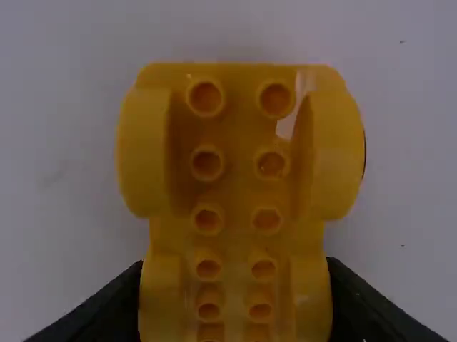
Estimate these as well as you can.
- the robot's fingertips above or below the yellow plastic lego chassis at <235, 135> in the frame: below
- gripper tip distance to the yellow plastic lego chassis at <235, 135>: 52 mm
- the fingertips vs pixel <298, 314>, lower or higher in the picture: higher
